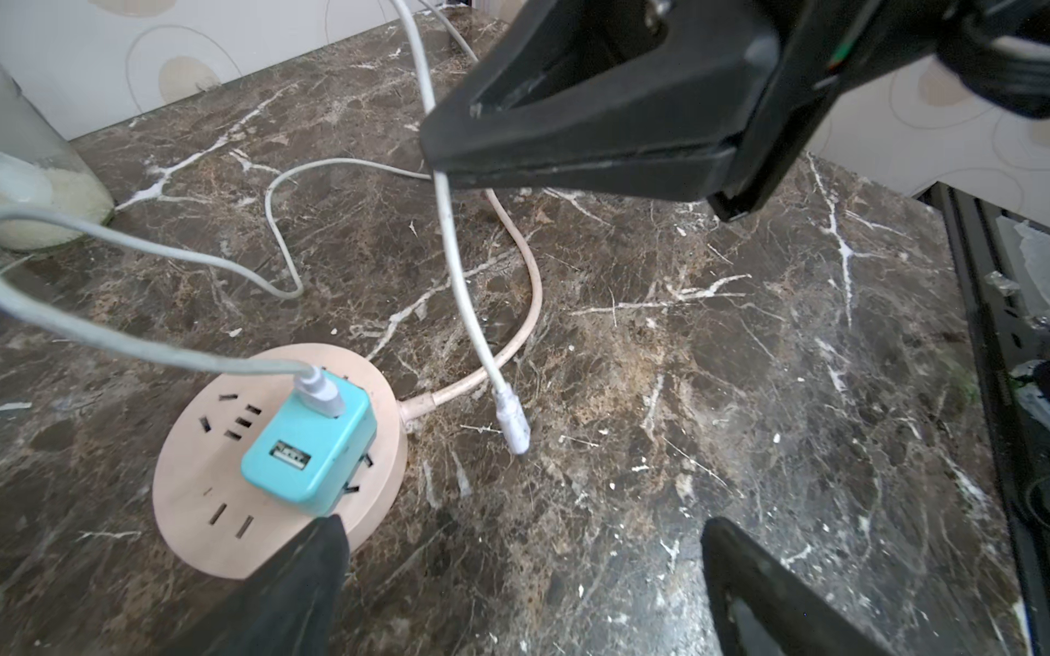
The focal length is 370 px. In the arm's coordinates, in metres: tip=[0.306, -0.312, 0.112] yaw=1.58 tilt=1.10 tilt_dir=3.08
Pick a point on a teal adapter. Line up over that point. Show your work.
Teal adapter: pixel (308, 452)
Where the gripper would land: (494, 570)
Gap right in the picture ~ -0.068 m
Gap up in the picture ~ 0.026 m
Picture right, in the arm's axes = (cos(yaw), sin(yaw)) = (cos(1.58), sin(1.58)) = (-0.009, 1.000)
Picture up, in the arm's axes = (-sin(yaw), cos(yaw)) = (-1.000, -0.009)
Move = gap right * picture right + gap up * picture up = -0.068 * (-0.009, 1.000) + 0.026 * (-1.000, -0.009) = (-0.025, -0.068) m
Goal = tip + move = (0.306, -0.312) + (-0.025, -0.068) = (0.281, -0.380) m
Length of the move = sqrt((-0.025)**2 + (-0.068)**2) = 0.072 m
Already lined up (within 0.02 m)? 0.072 >= 0.02, so no
